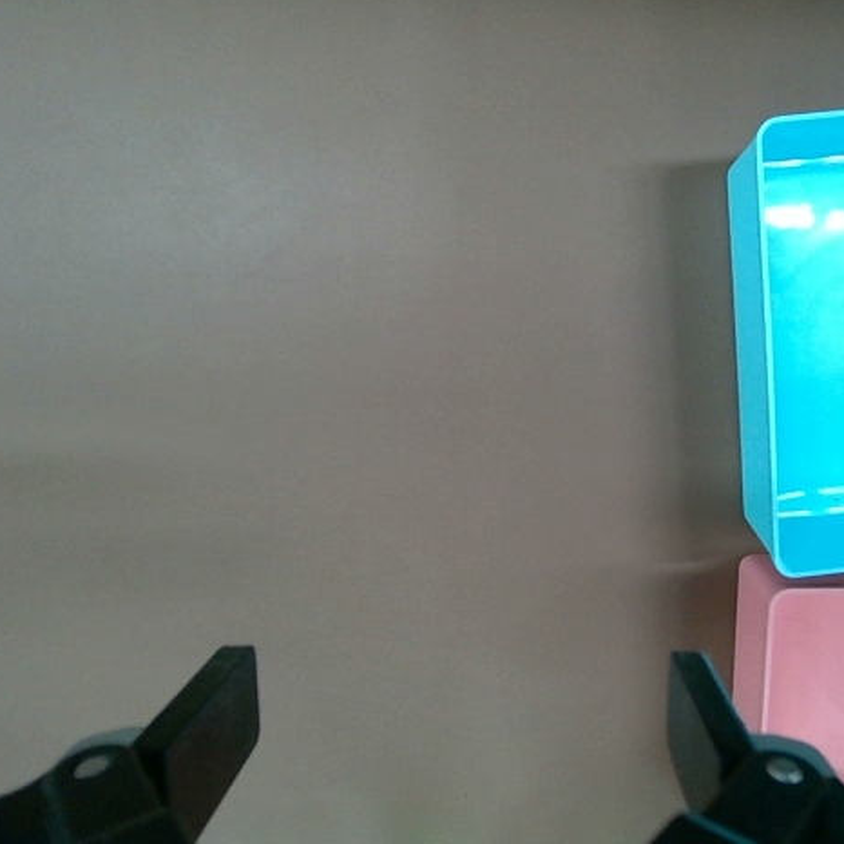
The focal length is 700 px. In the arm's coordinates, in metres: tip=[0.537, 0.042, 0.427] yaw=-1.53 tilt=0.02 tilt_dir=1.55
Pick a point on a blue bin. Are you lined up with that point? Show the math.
Blue bin: at (748, 337)
Where the gripper would land: (505, 425)
Error right in the picture ~ 0.185 m
Error up in the picture ~ 0.071 m
Picture right, in the arm's axes = (cos(yaw), sin(yaw)) = (cos(-1.53), sin(-1.53)) = (0.041, -0.999)
Picture up, in the arm's axes = (-sin(yaw), cos(yaw)) = (0.999, 0.041)
Move = error right * picture right + error up * picture up = 0.185 * (0.041, -0.999) + 0.071 * (0.999, 0.041) = (0.079, -0.182) m
New position = tip + move = (0.537, 0.042) + (0.079, -0.182) = (0.616, -0.140) m
Distance to move = sqrt(0.079**2 + (-0.182)**2) = 0.198 m
Lined up (within 0.02 m)? 0.198 >= 0.02, so no
